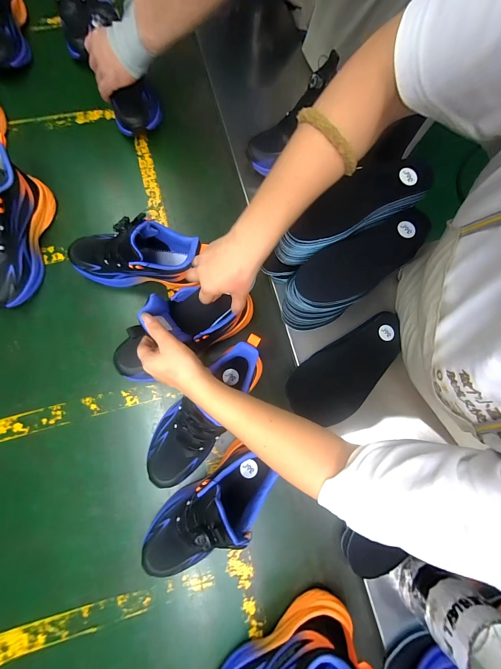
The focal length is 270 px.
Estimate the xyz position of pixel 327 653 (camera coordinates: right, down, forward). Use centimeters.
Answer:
(9.6, 39.8, 33.6)

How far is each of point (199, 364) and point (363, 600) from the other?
0.461 meters

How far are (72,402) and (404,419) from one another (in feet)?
1.872

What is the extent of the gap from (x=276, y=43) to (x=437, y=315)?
123.6 centimetres

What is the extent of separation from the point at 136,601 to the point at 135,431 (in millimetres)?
246

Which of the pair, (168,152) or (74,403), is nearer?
(74,403)

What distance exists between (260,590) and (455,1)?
675mm

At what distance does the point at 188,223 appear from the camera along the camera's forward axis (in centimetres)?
53.6

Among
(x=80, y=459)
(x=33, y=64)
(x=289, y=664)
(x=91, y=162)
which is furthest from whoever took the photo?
(x=33, y=64)

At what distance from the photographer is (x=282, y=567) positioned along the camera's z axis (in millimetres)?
431

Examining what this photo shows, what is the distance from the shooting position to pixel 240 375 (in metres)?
0.450

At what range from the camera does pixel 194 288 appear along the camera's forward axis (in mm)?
405

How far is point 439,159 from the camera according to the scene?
15.05 inches

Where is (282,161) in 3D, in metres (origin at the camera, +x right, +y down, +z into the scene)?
(0.032, -0.169, 0.264)

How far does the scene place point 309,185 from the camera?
0.258 metres

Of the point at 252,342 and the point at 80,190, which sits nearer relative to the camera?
the point at 252,342

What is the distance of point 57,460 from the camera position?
1.458ft

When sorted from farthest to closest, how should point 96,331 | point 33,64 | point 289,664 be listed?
point 33,64, point 96,331, point 289,664

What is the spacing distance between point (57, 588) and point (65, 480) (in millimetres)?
148

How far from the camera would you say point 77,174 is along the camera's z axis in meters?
0.545

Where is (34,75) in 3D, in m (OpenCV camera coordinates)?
(-0.503, -0.602, 0.626)

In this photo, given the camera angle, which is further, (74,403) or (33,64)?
(33,64)

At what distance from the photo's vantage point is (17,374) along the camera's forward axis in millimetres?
465
